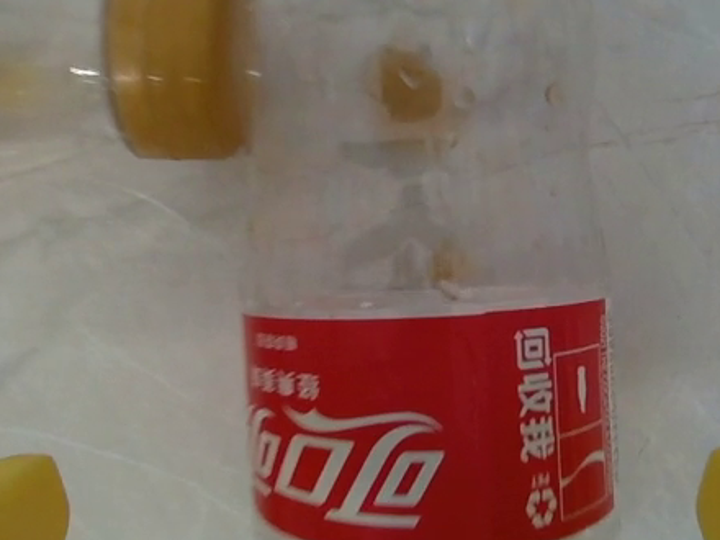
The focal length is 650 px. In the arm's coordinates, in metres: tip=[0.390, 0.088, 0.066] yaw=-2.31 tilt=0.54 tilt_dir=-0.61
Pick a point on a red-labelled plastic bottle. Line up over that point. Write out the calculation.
Red-labelled plastic bottle: at (426, 341)
Spot straight below the gripper: (379, 485)
Offset right in the picture: about 0.007 m
Offset up in the picture: about 0.022 m
Picture right, in the arm's axes = (cos(yaw), sin(yaw)) = (cos(-2.31), sin(-2.31)) = (-0.674, -0.739)
Picture up, in the arm's axes = (-sin(yaw), cos(yaw)) = (0.739, -0.674)
Move = offset right * picture right + offset up * picture up = 0.007 * (-0.674, -0.739) + 0.022 * (0.739, -0.674) = (0.012, -0.020) m
Target = tip + move = (0.390, 0.088) + (0.012, -0.020) = (0.402, 0.068) m
Length of the move = sqrt(0.012^2 + (-0.020)^2) = 0.023 m
Lined up already (within 0.02 m)? 0.023 >= 0.02, so no
